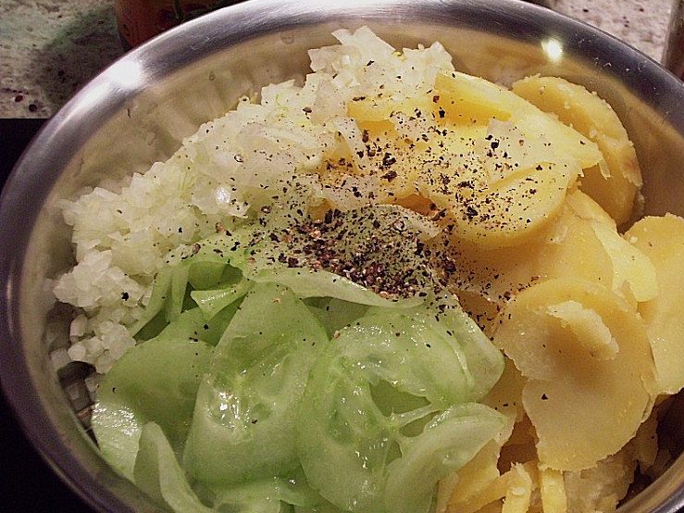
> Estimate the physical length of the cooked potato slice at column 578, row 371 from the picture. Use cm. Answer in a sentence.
I'd guess 5.0 centimetres.
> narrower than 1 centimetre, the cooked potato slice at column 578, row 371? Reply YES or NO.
NO
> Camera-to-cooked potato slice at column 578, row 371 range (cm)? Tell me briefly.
37.0 centimetres or so.
